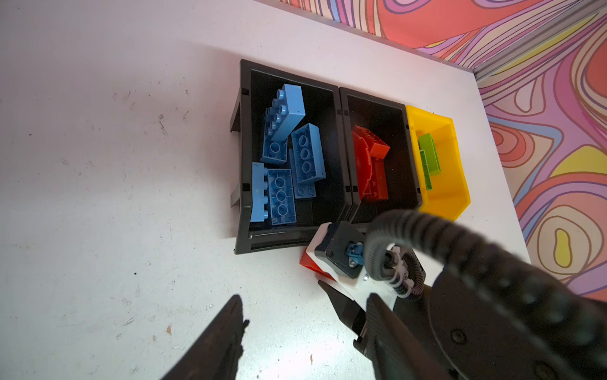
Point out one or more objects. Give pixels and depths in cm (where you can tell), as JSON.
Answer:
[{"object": "yellow bin", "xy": [450, 184], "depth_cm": 37.3}, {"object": "red lego", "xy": [307, 263]}, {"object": "black bin", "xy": [345, 138], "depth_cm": 25.5}]

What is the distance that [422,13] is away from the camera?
1.503ft

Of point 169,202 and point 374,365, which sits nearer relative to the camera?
point 374,365

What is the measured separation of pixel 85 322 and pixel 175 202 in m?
0.117

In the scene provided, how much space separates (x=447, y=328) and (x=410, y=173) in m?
0.219

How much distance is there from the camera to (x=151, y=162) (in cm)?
22.8

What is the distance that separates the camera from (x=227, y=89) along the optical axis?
0.933 ft

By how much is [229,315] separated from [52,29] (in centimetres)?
33.0

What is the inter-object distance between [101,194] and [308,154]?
0.213 metres

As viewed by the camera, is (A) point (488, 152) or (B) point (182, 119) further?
(A) point (488, 152)

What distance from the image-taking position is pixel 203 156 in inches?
9.95

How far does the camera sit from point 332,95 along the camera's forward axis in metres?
0.259

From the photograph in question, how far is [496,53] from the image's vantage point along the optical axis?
2.026ft

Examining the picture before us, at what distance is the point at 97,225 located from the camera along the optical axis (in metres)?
0.200

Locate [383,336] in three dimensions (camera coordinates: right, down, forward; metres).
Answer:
(0.028, 0.050, 0.076)

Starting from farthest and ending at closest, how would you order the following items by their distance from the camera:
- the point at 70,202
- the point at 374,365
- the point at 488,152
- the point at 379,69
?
the point at 488,152 > the point at 379,69 > the point at 70,202 > the point at 374,365

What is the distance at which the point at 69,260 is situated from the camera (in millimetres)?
187

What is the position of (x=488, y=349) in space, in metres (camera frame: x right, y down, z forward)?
(0.088, 0.072, 0.101)
